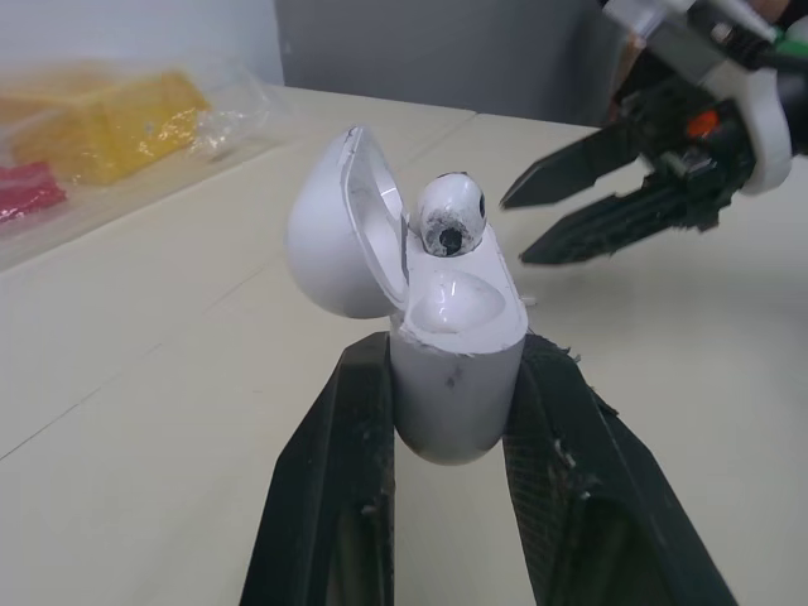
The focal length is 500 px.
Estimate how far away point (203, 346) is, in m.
0.270
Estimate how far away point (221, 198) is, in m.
0.430
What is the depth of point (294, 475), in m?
0.062
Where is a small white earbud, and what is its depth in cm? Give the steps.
Position in the image: (452, 201)
Edges: (451, 173), (451, 256)
Apparent size = 256 - 173 = 83 px
Real size ≈ 1.4 cm
Distance from the camera = focal length * real size / apparent size = 500 * 1.4 / 83 = 8.4 cm
